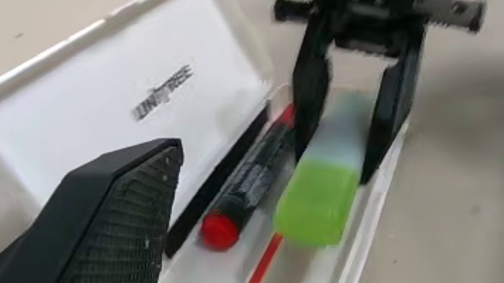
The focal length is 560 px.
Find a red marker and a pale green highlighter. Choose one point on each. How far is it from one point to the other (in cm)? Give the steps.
Red marker: pixel (253, 185), depth: about 26.8 cm
Pale green highlighter: pixel (318, 194), depth: about 22.5 cm
Difference across the image: about 3.2 cm
Depth difference = 26.8 - 22.5 = 4.3 cm
Total distance = sqrt(difference across the image^2 + depth difference^2) = sqrt(3.2^2 + 4.3^2) = 5.4 cm
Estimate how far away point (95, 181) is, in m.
0.075
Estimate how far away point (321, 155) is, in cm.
24.3
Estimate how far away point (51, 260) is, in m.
0.061
